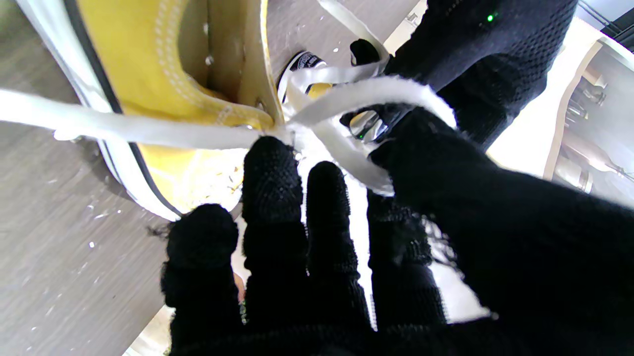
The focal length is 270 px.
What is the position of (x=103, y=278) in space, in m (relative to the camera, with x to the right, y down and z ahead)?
(-0.188, 0.086, 0.238)

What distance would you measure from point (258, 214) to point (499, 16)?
116mm

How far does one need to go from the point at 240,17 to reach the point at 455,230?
0.369 feet

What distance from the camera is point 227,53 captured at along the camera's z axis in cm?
13.0

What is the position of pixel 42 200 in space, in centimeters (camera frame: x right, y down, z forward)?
(-13.6, 0.9, 13.3)

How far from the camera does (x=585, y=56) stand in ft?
2.290

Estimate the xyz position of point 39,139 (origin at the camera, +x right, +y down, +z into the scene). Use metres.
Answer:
(-0.116, -0.018, 0.112)

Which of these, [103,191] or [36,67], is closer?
[36,67]

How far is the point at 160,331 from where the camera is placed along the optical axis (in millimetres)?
461

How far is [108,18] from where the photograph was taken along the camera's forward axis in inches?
2.66

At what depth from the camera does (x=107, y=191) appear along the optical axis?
0.172 meters

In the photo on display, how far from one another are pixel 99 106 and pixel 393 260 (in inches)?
5.04

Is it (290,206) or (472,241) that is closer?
(472,241)

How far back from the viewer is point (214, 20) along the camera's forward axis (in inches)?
4.81

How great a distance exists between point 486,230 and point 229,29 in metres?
0.126

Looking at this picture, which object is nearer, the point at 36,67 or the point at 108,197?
the point at 36,67

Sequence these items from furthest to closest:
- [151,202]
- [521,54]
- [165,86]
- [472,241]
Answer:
1. [151,202]
2. [521,54]
3. [165,86]
4. [472,241]

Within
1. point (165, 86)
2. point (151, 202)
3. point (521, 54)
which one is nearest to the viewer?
point (165, 86)

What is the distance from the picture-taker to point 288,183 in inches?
3.66

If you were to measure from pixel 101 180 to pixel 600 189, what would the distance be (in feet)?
3.198

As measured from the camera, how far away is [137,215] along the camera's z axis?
22.3cm

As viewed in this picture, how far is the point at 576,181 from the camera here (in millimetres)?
669
